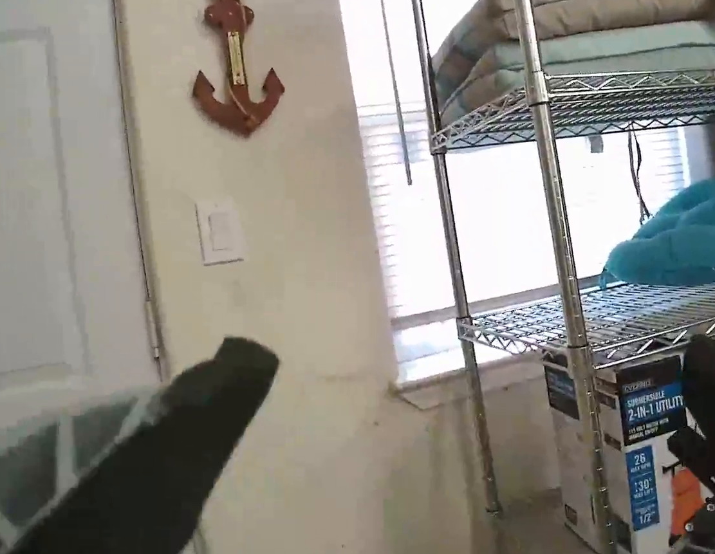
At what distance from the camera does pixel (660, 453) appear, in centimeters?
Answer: ~87.9 cm
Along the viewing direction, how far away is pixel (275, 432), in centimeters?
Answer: ~124.6 cm
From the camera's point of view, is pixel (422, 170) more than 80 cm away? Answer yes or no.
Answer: Yes
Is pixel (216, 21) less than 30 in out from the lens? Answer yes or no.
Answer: No
